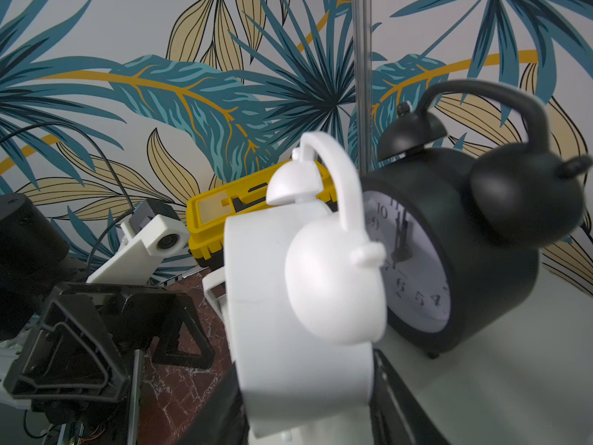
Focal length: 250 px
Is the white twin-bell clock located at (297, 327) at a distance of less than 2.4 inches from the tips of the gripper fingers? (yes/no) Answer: yes
